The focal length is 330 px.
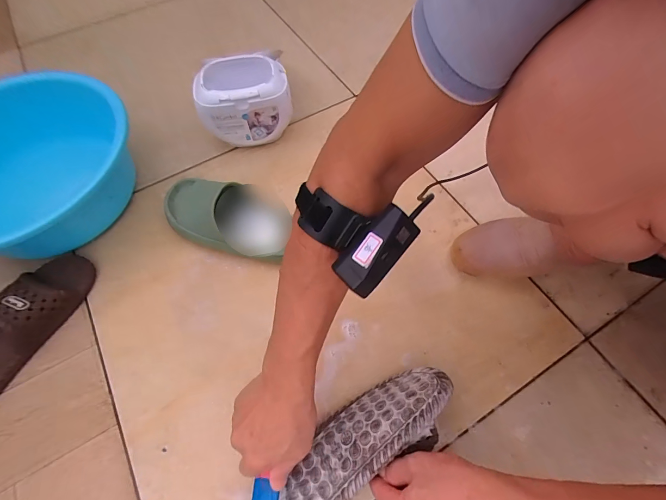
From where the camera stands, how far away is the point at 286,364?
0.984 feet

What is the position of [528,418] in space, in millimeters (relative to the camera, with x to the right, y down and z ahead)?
(249, 215, 421)

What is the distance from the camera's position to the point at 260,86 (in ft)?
1.767

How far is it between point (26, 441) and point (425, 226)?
0.634 metres

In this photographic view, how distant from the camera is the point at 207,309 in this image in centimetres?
48.7

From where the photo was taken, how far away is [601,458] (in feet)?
1.307

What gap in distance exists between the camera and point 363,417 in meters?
0.387

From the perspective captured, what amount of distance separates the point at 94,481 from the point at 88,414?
8.1cm

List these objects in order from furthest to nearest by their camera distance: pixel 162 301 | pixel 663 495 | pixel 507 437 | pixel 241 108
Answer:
pixel 241 108, pixel 162 301, pixel 507 437, pixel 663 495

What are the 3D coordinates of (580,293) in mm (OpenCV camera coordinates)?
(367, 64, 489)

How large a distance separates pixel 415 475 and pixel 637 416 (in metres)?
0.323

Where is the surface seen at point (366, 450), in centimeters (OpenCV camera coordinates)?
(3.6, 21.7, 35.8)

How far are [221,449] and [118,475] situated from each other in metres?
0.126

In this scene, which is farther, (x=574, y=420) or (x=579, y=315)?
(x=579, y=315)

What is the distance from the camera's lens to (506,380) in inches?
17.39

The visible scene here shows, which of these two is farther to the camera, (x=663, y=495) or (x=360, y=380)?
(x=360, y=380)

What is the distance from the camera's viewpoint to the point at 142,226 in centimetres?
58.0

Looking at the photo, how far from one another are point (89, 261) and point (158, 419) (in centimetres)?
28.1

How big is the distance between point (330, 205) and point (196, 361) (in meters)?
0.337

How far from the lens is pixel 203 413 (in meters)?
0.434

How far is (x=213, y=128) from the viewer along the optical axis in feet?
1.940

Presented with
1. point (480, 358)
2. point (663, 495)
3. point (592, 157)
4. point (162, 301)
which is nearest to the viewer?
point (592, 157)

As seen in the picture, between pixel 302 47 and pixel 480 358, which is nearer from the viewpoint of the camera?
pixel 480 358
